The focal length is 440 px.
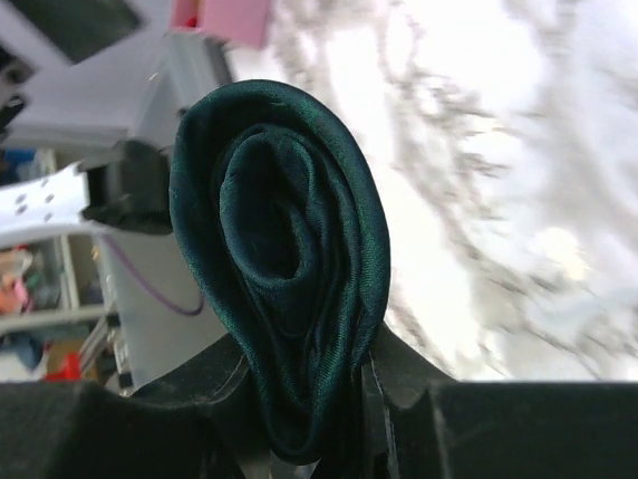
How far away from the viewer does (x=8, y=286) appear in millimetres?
1853

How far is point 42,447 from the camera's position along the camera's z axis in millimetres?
32

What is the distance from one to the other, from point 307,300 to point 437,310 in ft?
0.78

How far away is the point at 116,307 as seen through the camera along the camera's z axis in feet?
2.87

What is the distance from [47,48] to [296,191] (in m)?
0.66

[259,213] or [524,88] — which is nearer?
[259,213]

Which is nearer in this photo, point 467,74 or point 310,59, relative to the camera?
point 467,74

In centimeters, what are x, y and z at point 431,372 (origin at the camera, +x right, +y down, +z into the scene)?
(2.1, 2.5, 8.1)

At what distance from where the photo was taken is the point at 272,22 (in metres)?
0.45

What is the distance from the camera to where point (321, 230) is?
0.315ft

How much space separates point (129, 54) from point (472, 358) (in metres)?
0.64

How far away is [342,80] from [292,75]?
0.07m

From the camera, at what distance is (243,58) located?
49.5 centimetres

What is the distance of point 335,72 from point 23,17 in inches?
9.93

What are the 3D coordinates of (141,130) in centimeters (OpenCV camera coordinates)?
(-29.6, -18.2, 73.9)

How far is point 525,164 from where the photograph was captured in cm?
25.9

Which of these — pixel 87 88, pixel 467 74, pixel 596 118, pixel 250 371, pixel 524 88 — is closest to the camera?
pixel 250 371

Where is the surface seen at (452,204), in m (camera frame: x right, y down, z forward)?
(0.092, -0.024, 0.299)

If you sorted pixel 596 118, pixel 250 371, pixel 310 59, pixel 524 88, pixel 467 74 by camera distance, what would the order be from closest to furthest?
1. pixel 250 371
2. pixel 596 118
3. pixel 524 88
4. pixel 467 74
5. pixel 310 59

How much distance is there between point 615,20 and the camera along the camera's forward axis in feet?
0.73

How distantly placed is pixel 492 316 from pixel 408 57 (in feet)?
0.64

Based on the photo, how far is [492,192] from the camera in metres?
0.28

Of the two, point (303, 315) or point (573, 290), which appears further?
point (573, 290)
